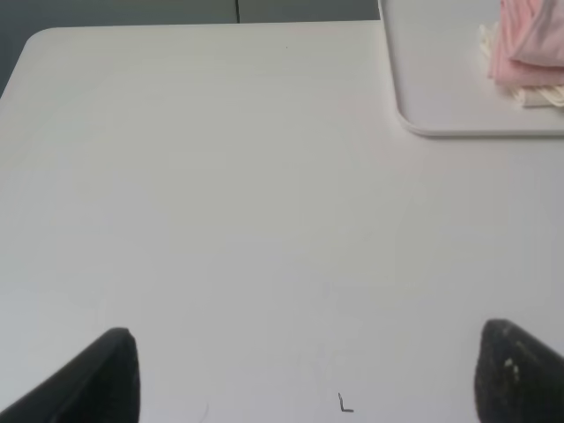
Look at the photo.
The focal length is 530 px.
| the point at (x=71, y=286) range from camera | 413 mm |
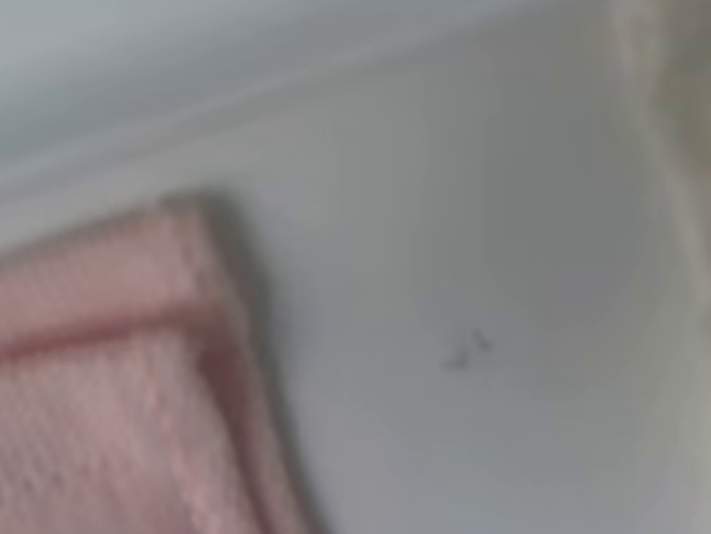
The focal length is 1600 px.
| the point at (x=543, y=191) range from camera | 163 mm |
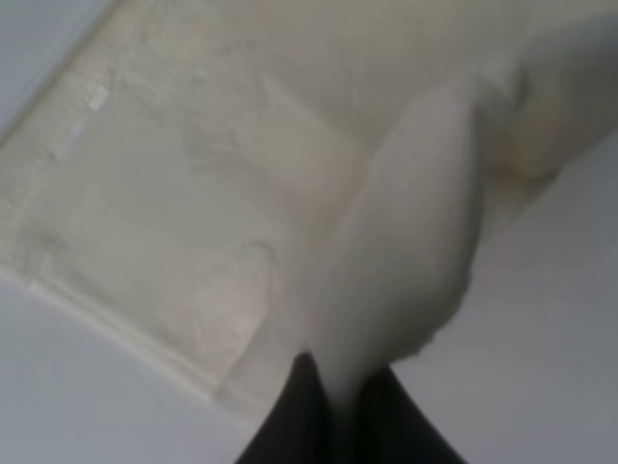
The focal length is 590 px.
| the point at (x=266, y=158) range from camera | 202 mm |
